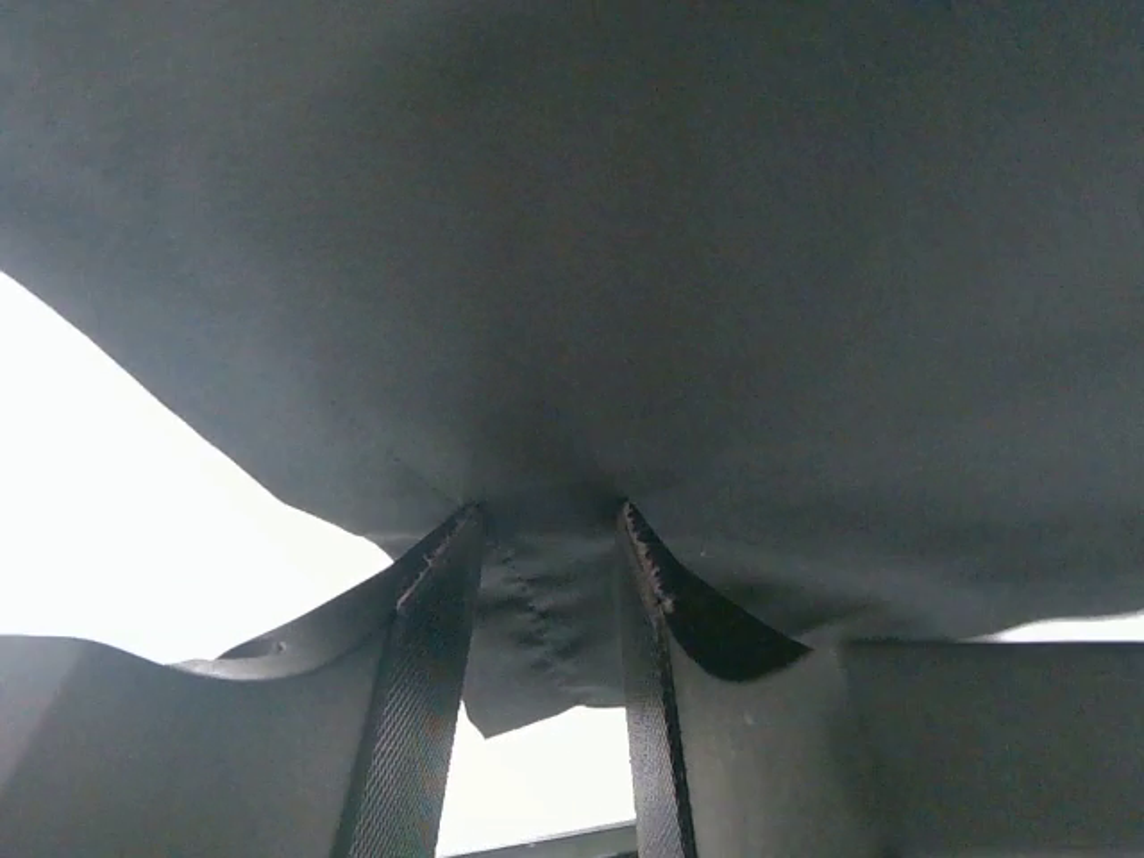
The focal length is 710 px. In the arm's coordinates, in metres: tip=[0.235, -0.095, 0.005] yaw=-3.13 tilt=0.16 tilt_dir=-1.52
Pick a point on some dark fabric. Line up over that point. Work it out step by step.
Dark fabric: pixel (556, 269)
Spot straight below the gripper: (543, 514)
Offset right in the image ≈ 0.003 m
Offset up in the image ≈ 0.058 m
Image right, in the arm's axes = (cos(yaw), sin(yaw)) = (cos(-3.13), sin(-3.13)) = (-1.000, -0.012)
Image up, in the arm's axes = (-sin(yaw), cos(yaw)) = (0.012, -1.000)
Move = offset right × image right + offset up × image up = 0.003 × (-1.000, -0.012) + 0.058 × (0.012, -1.000) = (-0.002, -0.058) m
Target = tip + move = (0.235, -0.095) + (-0.002, -0.058) = (0.233, -0.153) m
Length of the move = √((-0.002)² + (-0.058)²) = 0.058 m
Lined up already (within 0.02 m)? 0.058 ≥ 0.02, so no
